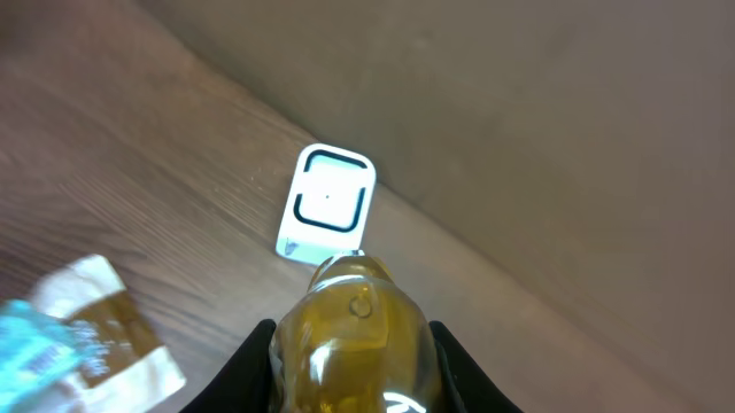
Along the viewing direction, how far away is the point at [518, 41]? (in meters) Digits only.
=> 0.294
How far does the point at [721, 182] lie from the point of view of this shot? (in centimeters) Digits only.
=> 28.2
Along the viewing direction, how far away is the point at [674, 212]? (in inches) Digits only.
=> 12.5
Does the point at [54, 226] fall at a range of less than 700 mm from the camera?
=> yep
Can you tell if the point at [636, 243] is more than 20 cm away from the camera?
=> yep
